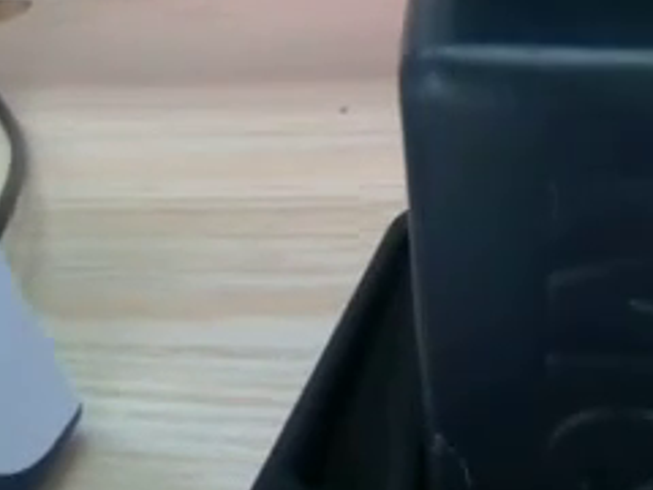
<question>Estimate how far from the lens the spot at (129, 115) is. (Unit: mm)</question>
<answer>359</answer>
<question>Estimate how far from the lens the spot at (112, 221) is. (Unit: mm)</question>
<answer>292</answer>
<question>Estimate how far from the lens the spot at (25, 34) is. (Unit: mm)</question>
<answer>460</answer>
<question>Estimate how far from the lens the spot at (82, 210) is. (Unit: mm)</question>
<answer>300</answer>
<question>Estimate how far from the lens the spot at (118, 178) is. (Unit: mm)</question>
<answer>317</answer>
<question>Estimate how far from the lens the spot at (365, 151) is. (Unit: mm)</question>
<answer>301</answer>
